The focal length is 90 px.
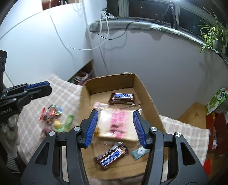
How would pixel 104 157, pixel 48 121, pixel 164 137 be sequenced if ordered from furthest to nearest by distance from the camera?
pixel 48 121
pixel 104 157
pixel 164 137

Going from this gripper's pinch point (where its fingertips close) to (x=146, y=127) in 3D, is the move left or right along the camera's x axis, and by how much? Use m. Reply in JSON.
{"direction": "right", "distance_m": 0.031}

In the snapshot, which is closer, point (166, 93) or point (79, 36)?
point (79, 36)

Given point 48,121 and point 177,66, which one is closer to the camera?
point 48,121

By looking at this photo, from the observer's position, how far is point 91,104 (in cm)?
26.6

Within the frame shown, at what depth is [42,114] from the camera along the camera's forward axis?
230mm

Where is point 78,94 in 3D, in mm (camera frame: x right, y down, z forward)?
(-132, 16, 305)

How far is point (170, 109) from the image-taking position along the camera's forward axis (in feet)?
2.248

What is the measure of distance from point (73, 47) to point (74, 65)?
139mm

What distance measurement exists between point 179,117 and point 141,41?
2.617ft

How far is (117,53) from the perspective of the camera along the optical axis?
581mm

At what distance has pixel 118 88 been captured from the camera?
11.85 inches

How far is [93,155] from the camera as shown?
0.529ft

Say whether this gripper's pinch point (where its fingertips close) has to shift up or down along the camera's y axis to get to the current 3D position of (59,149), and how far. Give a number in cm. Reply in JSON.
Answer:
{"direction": "down", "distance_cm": 1.8}

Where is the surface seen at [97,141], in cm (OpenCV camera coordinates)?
(-4.4, 12.9, 19.2)

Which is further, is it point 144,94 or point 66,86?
point 66,86

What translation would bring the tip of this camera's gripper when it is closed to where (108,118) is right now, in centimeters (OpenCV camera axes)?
(-1.5, 2.9, 6.1)

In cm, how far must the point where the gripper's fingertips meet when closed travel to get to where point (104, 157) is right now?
11.1

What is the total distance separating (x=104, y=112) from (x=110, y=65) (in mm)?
551

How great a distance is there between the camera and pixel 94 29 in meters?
0.498

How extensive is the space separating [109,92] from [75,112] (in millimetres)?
130

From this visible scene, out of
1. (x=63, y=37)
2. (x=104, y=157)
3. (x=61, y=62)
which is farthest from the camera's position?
(x=61, y=62)

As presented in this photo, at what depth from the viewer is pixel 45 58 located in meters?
0.352

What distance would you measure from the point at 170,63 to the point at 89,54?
60.9cm

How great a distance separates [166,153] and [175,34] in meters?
0.503

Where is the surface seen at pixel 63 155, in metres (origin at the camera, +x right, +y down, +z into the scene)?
(-0.143, 0.184, 0.161)

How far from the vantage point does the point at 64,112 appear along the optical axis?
0.841ft
